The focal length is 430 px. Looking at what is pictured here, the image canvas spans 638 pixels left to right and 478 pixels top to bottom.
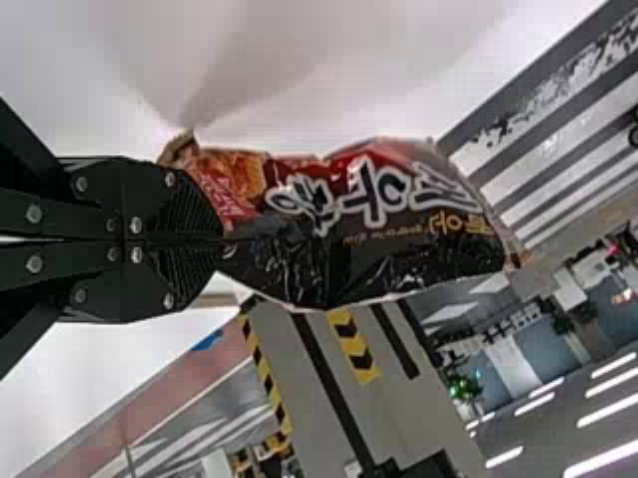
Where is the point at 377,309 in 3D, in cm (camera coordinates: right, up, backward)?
(31.5, -37.5, -228.1)

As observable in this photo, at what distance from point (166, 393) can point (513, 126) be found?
363.1 cm

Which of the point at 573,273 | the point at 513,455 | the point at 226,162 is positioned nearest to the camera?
the point at 226,162

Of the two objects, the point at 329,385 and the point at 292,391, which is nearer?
the point at 329,385

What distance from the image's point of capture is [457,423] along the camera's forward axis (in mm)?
2586

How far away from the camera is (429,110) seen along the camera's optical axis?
44.4 centimetres

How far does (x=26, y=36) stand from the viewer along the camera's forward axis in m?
0.233

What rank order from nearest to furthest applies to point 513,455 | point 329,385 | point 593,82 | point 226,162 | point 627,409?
point 226,162
point 329,385
point 593,82
point 627,409
point 513,455

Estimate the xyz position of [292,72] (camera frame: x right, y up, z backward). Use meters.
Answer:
(-0.020, 0.124, -0.325)

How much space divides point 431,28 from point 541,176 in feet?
11.016

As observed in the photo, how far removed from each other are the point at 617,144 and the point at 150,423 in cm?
525.9

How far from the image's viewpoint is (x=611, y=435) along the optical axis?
5.472 metres

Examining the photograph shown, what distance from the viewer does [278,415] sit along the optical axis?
2570 millimetres

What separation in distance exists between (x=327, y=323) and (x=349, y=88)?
2165mm

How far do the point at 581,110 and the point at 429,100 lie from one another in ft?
8.725

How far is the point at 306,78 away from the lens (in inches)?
13.24

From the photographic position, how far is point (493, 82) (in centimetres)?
45.3

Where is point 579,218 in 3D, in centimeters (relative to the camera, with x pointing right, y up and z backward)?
(341.2, 27.4, -537.9)

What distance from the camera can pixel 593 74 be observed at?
7.166ft

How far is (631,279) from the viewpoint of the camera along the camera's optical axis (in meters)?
10.844

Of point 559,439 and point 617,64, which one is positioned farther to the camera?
point 559,439

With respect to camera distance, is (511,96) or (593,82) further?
(593,82)

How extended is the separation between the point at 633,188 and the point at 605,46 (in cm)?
426.5
